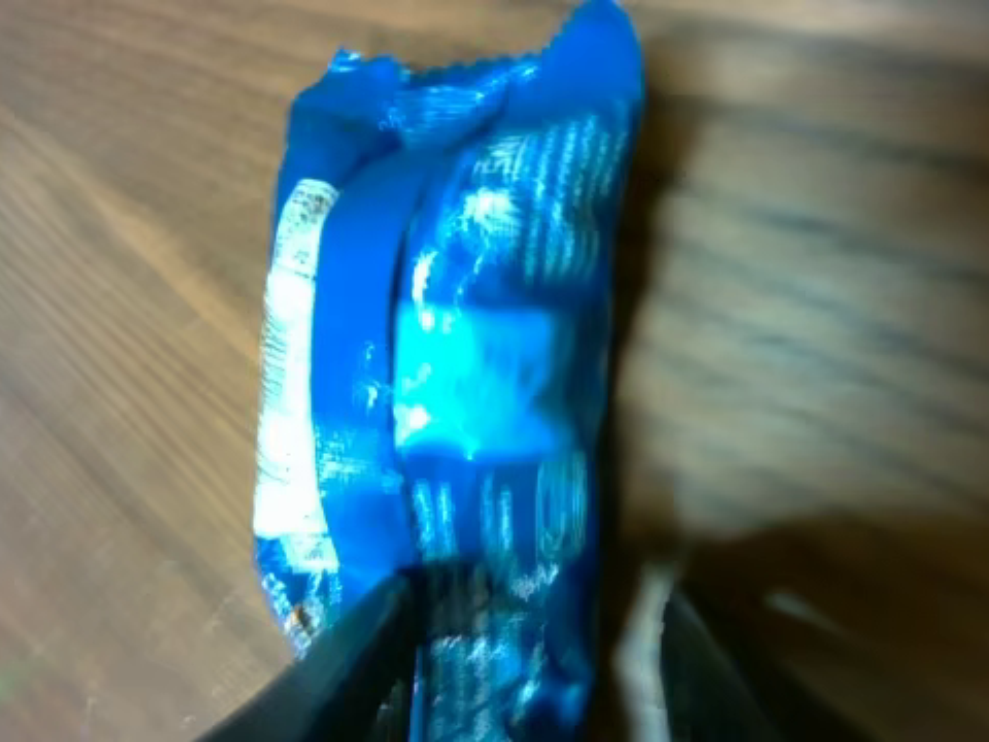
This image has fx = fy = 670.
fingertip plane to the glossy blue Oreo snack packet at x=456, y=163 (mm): 6
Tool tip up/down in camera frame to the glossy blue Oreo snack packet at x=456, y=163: up
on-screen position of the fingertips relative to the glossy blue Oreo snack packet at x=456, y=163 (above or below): below
